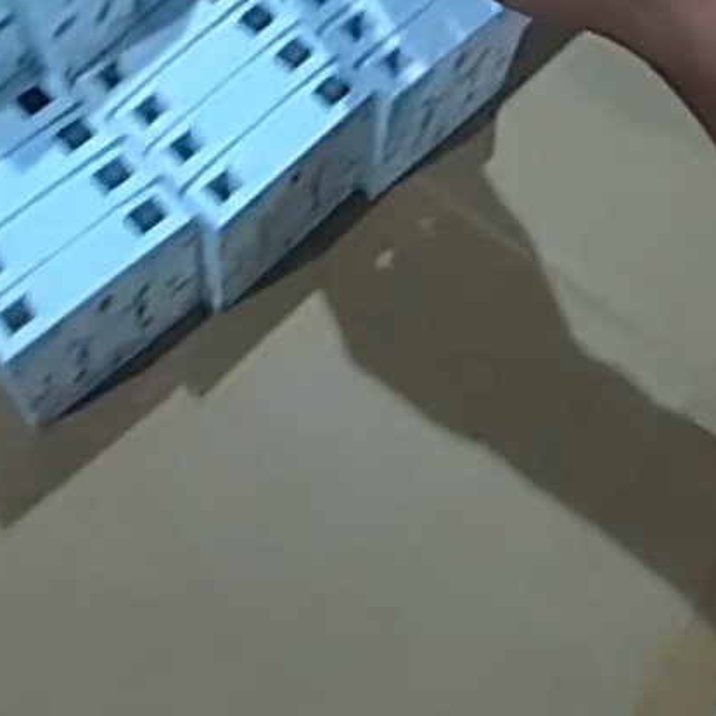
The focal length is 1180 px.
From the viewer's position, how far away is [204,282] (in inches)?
18.81

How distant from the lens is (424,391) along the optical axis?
495 millimetres

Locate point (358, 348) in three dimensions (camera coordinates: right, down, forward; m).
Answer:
(0.000, -0.005, 0.501)

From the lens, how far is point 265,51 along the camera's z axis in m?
0.450

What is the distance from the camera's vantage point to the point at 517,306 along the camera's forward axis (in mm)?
498

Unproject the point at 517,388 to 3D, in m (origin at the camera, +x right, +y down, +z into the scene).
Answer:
(0.064, 0.011, 0.489)

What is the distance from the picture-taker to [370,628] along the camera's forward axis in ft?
1.600

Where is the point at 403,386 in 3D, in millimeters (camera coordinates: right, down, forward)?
(18, 11, 497)

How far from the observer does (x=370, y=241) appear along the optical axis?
51.5cm

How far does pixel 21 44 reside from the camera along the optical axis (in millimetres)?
418

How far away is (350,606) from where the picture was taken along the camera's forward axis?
489 millimetres

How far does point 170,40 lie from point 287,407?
0.520 ft

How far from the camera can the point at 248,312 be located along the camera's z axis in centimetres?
50.7

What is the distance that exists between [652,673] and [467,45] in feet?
0.812

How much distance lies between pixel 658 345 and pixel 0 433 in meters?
0.283

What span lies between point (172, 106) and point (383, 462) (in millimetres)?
169
